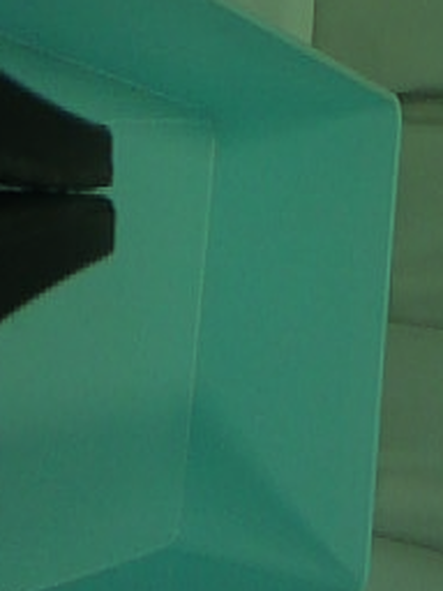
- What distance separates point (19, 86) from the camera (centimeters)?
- 9.2 cm or so.
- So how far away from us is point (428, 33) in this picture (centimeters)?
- It's about 63.3 cm away.
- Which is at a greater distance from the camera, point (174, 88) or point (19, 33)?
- point (174, 88)
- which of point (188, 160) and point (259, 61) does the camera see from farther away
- Point (188, 160) is the farther one.
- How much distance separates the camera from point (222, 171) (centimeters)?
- Maybe 57.8 cm.
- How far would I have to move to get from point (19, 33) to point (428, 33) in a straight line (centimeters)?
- It comes to 28.2 cm.
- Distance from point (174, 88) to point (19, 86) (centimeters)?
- 43.3 cm or so.
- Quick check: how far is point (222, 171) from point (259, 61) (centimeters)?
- The distance is about 12.4 cm.
